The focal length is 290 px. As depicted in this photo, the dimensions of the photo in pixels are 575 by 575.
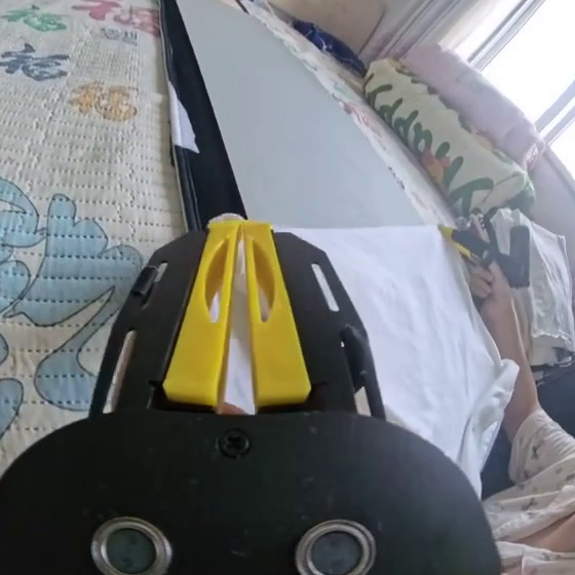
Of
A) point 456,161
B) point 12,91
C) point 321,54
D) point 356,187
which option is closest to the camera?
point 12,91

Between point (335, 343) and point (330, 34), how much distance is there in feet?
7.800

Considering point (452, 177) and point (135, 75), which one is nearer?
point (135, 75)

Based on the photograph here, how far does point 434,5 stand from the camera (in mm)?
1261

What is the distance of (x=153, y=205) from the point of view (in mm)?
205

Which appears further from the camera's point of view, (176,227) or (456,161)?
(456,161)

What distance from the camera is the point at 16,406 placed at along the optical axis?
0.103 metres

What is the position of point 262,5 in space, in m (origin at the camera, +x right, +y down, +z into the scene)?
(-0.093, -1.772, 1.257)

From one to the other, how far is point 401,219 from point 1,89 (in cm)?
59.8

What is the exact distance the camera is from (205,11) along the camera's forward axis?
55.0 cm

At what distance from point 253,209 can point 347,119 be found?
1.908 feet

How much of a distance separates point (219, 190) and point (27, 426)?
0.761 ft

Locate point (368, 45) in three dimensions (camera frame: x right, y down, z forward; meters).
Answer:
(0.776, -1.955, 1.831)

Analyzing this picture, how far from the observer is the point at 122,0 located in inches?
13.61

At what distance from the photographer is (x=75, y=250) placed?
154mm

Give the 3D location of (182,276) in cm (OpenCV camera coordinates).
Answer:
(-3.4, -0.3, 9.0)

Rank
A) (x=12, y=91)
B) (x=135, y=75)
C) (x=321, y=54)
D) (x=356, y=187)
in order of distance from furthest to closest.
(x=321, y=54) > (x=356, y=187) > (x=135, y=75) > (x=12, y=91)

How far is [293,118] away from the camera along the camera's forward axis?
0.433 meters

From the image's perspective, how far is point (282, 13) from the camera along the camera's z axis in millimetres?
1445

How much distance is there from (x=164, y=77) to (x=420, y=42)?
2.078 m

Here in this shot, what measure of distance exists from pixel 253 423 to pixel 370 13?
2.866m

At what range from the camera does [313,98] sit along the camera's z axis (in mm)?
590

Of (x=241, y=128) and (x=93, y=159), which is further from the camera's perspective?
(x=241, y=128)
